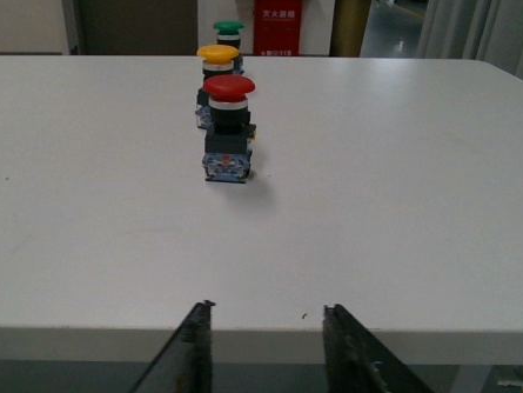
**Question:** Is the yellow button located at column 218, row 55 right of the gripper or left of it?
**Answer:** left

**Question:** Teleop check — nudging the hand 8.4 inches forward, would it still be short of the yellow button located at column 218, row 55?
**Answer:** yep

